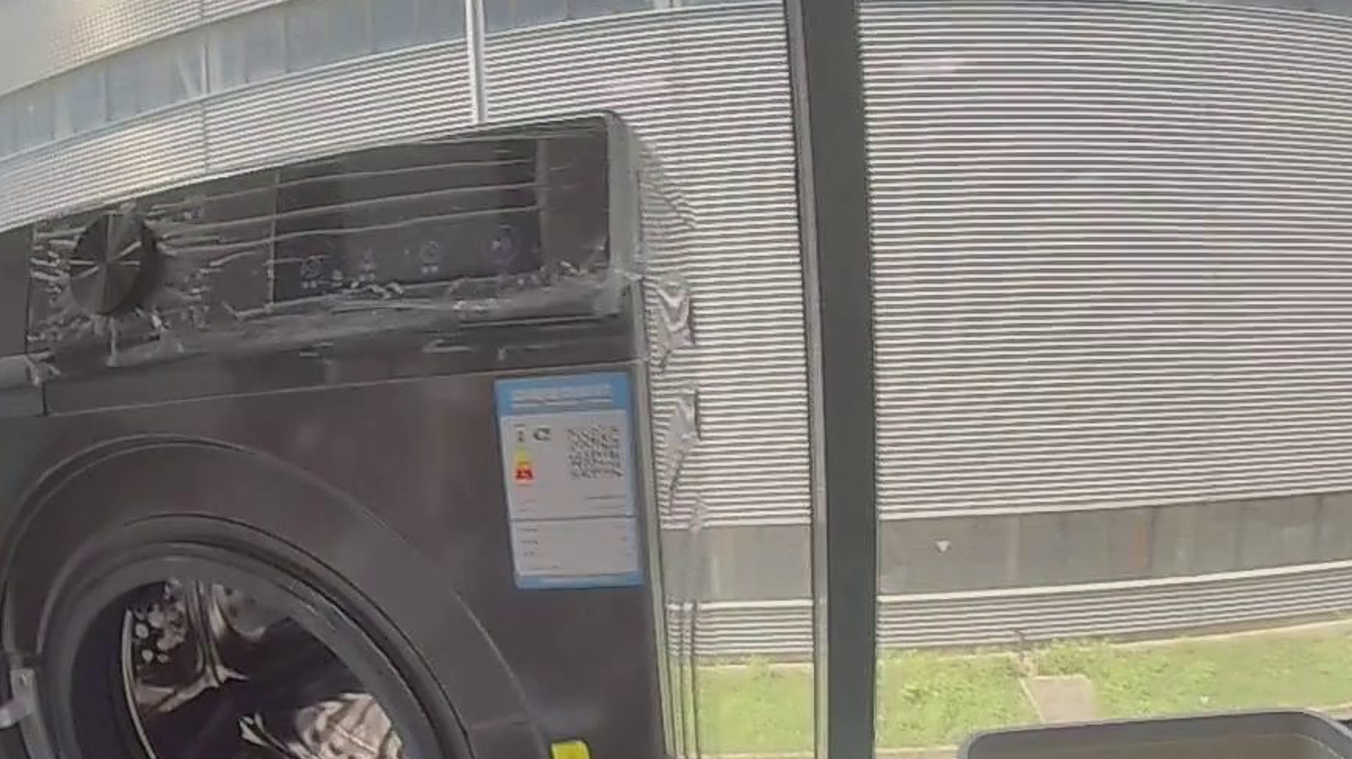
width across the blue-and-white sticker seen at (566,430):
6.6 cm
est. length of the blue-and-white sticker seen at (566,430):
10.7 cm
